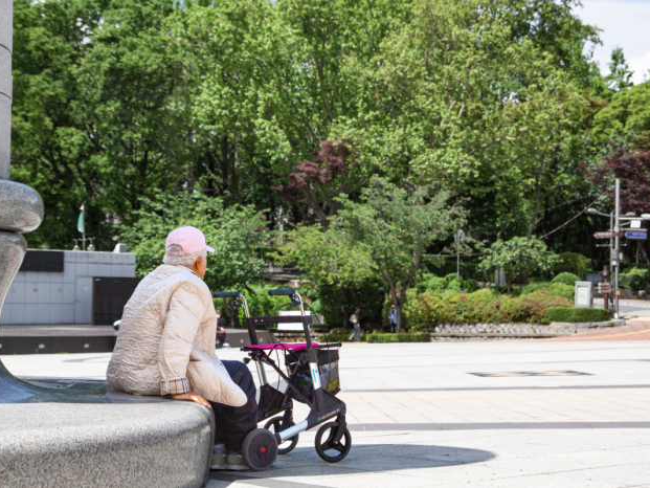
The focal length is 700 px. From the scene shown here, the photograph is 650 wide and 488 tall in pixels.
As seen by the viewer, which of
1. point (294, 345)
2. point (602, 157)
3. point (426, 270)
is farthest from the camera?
point (602, 157)

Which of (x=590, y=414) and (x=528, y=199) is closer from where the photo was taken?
(x=590, y=414)

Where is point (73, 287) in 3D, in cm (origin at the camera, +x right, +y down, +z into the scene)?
(-813, 141, 2279)

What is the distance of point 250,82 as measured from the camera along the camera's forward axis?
115 ft

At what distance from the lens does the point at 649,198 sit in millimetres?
37782

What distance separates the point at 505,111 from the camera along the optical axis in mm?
34221

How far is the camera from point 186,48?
1373 inches

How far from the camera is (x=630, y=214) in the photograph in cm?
3155

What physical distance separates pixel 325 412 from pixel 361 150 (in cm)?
2734

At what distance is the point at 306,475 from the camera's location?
4.73 m

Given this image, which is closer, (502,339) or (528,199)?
(502,339)

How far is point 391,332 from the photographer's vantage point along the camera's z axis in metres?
29.0

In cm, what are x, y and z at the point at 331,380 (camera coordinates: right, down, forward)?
(5, 103, 526)

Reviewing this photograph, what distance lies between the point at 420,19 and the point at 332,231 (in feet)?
36.4

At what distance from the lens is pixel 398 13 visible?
1389 inches

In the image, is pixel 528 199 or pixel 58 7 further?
pixel 528 199

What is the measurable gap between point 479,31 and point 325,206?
38.1 feet

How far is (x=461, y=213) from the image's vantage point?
28.8 m

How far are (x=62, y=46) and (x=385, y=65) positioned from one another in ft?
48.1

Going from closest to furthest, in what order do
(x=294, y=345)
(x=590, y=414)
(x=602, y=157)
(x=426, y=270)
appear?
(x=294, y=345), (x=590, y=414), (x=426, y=270), (x=602, y=157)

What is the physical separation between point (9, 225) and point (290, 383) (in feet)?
7.28

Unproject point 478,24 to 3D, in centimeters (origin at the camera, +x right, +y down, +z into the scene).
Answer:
(743, -1059, 3365)

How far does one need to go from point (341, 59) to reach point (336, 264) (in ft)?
35.3
